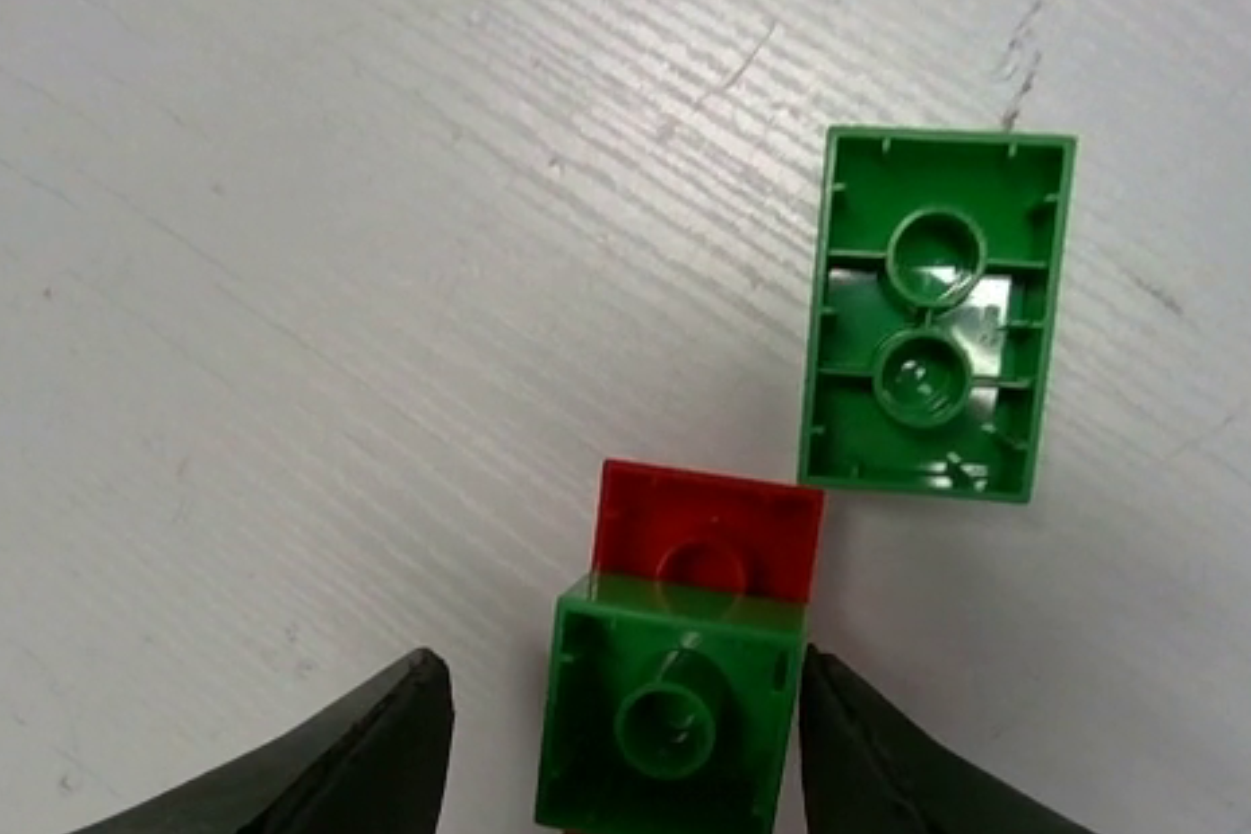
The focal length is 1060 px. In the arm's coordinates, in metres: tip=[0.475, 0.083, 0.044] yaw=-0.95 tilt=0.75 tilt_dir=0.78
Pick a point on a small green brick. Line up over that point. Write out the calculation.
Small green brick: at (668, 719)
Where the gripper would land: (623, 676)
Gap right in the image ≈ 0.007 m
Gap up in the image ≈ -0.004 m
Image right, in the arm's axes = (cos(yaw), sin(yaw)) = (cos(-0.95), sin(-0.95)) = (0.582, -0.813)
Image up, in the arm's axes = (-sin(yaw), cos(yaw)) = (0.813, 0.582)
Move = gap right * image right + gap up * image up = 0.007 * (0.582, -0.813) + (-0.004) * (0.813, 0.582) = (0.001, -0.008) m
Goal = tip + move = (0.475, 0.083) + (0.001, -0.008) = (0.476, 0.075) m
Distance to move = sqrt(0.001^2 + (-0.008)^2) = 0.008 m
Lined up before the move (within 0.02 m)? 0.008 < 0.02, so yes
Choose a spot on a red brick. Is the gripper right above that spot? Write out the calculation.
Red brick: at (714, 544)
Where the gripper would land: (623, 676)
Gap right in the image ≈ 0.011 m
Gap up in the image ≈ 0.018 m
Image right, in the arm's axes = (cos(yaw), sin(yaw)) = (cos(-0.95), sin(-0.95)) = (0.582, -0.813)
Image up, in the arm's axes = (-sin(yaw), cos(yaw)) = (0.813, 0.582)
Move = gap right * image right + gap up * image up = 0.011 * (0.582, -0.813) + 0.018 * (0.813, 0.582) = (0.021, 0.002) m
Goal = tip + move = (0.475, 0.083) + (0.021, 0.002) = (0.496, 0.085) m
Distance to move = sqrt(0.021^2 + 0.002^2) = 0.021 m
Lined up (within 0.02 m)? 0.021 >= 0.02, so no
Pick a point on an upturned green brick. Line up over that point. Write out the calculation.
Upturned green brick: at (937, 310)
Where the gripper would land: (623, 676)
Gap right in the image ≈ 0.042 m
Gap up in the image ≈ 0.052 m
Image right, in the arm's axes = (cos(yaw), sin(yaw)) = (cos(-0.95), sin(-0.95)) = (0.582, -0.813)
Image up, in the arm's axes = (-sin(yaw), cos(yaw)) = (0.813, 0.582)
Move = gap right * image right + gap up * image up = 0.042 * (0.582, -0.813) + 0.052 * (0.813, 0.582) = (0.067, -0.004) m
Goal = tip + move = (0.475, 0.083) + (0.067, -0.004) = (0.542, 0.079) m
Distance to move = sqrt(0.067^2 + (-0.004)^2) = 0.067 m
Lined up before the move (within 0.02 m)? 0.067 >= 0.02, so no
